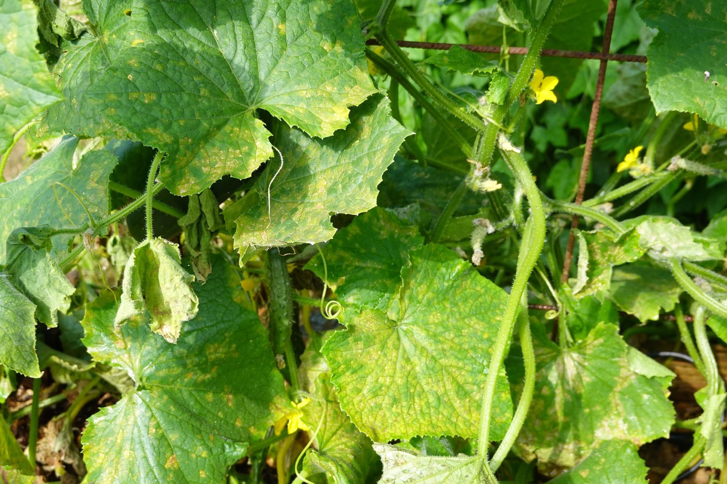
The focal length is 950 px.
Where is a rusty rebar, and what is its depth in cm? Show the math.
Pixel: (519, 51)
Opposite edges: (366, 41), (645, 58)
Apparent size = sqrt((645 - 366)^2 + (58 - 41)^2) = 280 px
Physical size ≈ 21.7 cm
Distance = focal length * physical size / apparent size = 950 * 21.7 / 280 = 73.6 cm
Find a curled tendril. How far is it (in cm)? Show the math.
Pixel: (332, 304)
Opposite edges: (319, 245), (332, 318)
Apparent size = sqrt((332 - 319)^2 + (318 - 245)^2) = 74 px
Physical size ≈ 6.0 cm
Distance = focal length * physical size / apparent size = 950 * 6.0 / 74 = 77.0 cm
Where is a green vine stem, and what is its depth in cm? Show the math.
Pixel: (517, 289)
Opposite edges: (484, 459), (557, 2)
Apparent size = sqrt((557 - 484)^2 + (459 - 2)^2) = 463 px
Physical size ≈ 32.6 cm
Distance = focal length * physical size / apparent size = 950 * 32.6 / 463 = 66.9 cm
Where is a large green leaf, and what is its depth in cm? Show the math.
Pixel: (422, 353)
Opposite edges: (372, 438), (472, 268)
Apparent size = sqrt((472 - 372)^2 + (438 - 268)^2) = 197 px
Physical size ≈ 13.9 cm
Distance = focal length * physical size / apparent size = 950 * 13.9 / 197 = 67.0 cm
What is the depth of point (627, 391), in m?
0.735
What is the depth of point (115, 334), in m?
0.698
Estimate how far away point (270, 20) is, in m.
0.642
